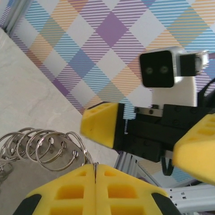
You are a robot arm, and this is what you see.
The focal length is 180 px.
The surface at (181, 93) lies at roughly 20.3 cm from the camera.
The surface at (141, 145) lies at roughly 21.7 cm from the camera.
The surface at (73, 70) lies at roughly 73.4 cm from the camera.
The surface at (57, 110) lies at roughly 62.2 cm from the camera.
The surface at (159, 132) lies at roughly 20.6 cm from the camera.
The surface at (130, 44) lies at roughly 64.1 cm from the camera.
